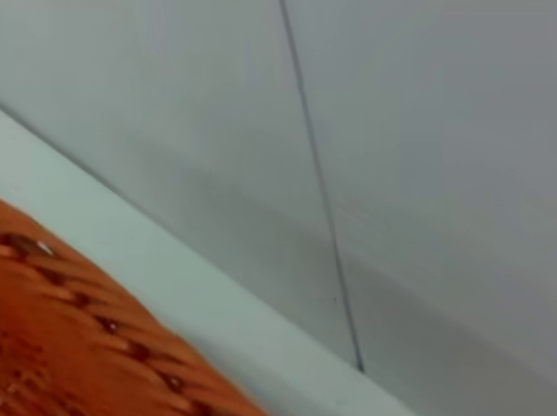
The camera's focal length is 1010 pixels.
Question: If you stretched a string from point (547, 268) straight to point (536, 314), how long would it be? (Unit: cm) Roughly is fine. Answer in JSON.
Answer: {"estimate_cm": 2}

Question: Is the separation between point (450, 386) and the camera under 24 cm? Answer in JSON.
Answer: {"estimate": false}

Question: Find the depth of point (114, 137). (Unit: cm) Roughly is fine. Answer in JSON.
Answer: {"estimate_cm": 46}

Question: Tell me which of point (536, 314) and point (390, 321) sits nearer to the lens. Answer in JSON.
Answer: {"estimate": "point (536, 314)"}

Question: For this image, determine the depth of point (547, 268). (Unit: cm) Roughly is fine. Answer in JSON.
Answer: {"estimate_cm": 26}

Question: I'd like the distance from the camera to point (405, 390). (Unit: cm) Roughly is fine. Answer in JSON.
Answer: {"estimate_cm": 38}

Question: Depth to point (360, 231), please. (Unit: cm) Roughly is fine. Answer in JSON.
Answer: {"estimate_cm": 33}

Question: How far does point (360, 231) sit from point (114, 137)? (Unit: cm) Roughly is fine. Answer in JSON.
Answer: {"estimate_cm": 17}

